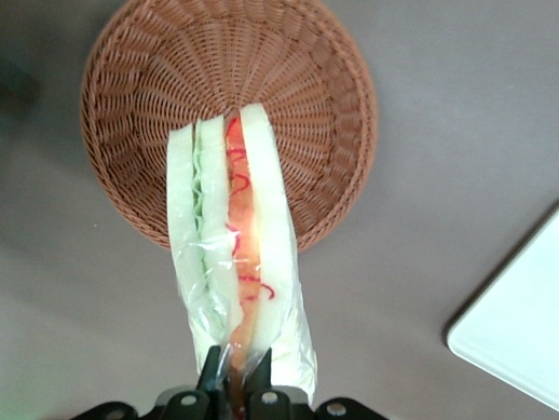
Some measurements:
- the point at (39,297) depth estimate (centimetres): 55.8
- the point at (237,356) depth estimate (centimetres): 14.4
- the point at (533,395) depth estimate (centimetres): 60.7
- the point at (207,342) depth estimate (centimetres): 15.2
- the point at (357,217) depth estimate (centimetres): 51.3
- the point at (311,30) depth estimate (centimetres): 40.1
